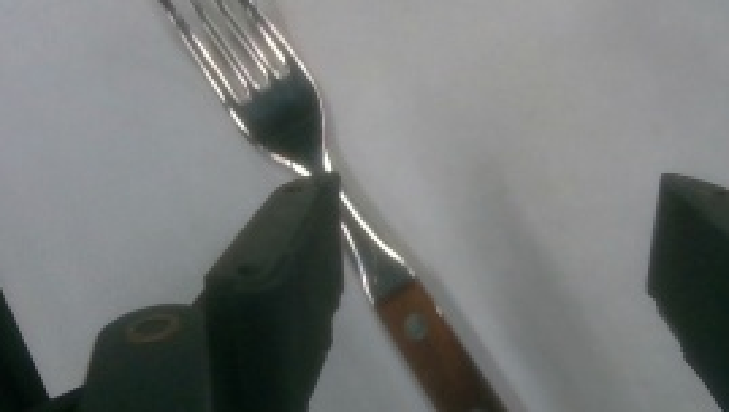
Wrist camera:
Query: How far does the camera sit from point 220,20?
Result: 17.2 centimeters, roughly.
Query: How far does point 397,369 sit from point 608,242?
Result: That's roughly 6.4 centimeters.
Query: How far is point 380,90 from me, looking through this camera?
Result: About 16.3 centimeters from the camera.
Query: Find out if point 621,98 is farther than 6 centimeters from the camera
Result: Yep.
